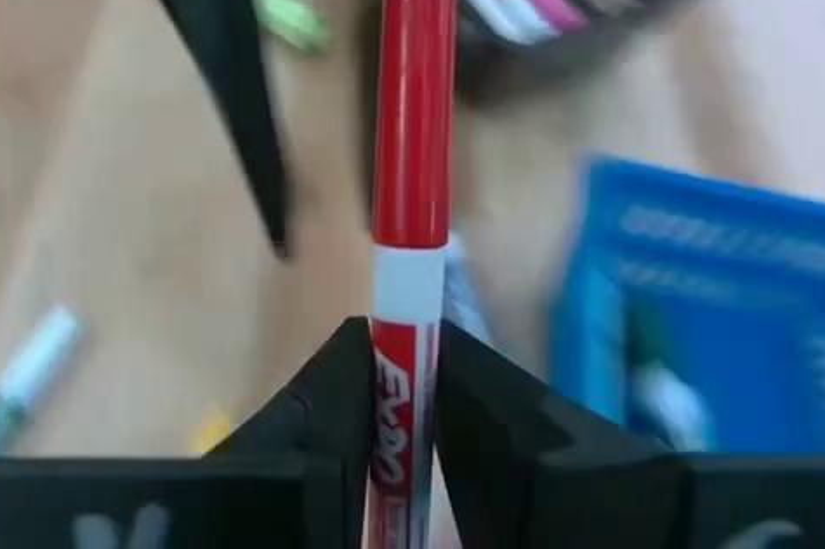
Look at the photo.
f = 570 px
If you index the photo as a matrix with rows counted from the top, does the red marker at x=405, y=131 sit in a later row than the barrel at x=391, y=391?
a: yes
b: no
b
Working up from the photo's lower edge, would the red marker at x=405, y=131 be met later than the barrel at x=391, y=391?
a: yes
b: no
a
